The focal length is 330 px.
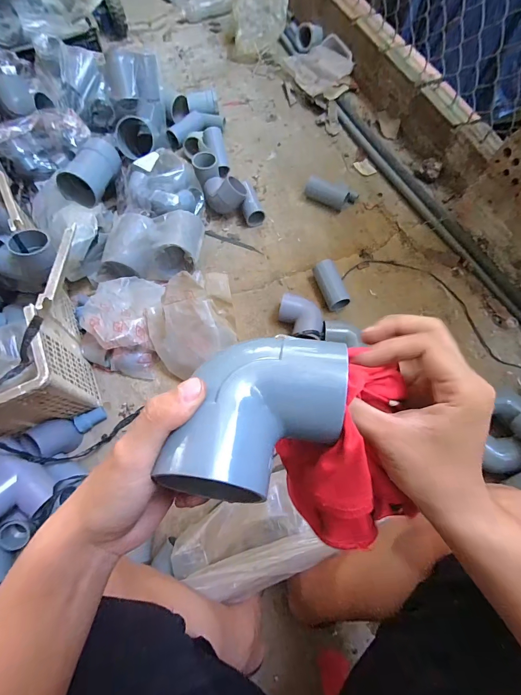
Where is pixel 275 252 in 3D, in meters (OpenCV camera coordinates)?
(0.041, -0.256, 0.900)

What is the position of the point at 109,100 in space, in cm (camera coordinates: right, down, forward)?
(-43.3, -70.9, 95.7)

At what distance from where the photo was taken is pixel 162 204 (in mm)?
849

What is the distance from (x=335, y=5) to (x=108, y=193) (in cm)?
106.7

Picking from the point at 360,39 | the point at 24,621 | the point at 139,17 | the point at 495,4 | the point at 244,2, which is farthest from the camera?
the point at 139,17

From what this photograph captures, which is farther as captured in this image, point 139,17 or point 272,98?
point 139,17

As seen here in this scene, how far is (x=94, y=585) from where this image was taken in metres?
0.200

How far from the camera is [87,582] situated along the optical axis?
7.66 inches

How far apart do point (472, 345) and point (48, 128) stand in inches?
46.55

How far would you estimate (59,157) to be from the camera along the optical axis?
88.8 cm

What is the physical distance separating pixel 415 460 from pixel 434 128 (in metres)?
1.129

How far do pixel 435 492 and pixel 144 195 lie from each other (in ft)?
2.970

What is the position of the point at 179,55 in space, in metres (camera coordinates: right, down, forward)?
(-0.308, -1.116, 1.272)

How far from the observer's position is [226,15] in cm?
136.7

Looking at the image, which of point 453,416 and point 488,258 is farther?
point 488,258

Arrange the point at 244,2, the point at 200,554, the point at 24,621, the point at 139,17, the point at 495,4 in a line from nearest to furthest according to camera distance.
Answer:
the point at 24,621
the point at 200,554
the point at 495,4
the point at 244,2
the point at 139,17

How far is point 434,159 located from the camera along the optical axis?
0.981m

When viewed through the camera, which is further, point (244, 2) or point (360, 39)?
point (244, 2)

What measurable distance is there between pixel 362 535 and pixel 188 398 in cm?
16.8

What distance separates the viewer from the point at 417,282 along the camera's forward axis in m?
0.850

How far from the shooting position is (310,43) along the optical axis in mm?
1206

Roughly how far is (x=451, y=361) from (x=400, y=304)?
69.4 centimetres

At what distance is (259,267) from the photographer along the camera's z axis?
2.894 feet
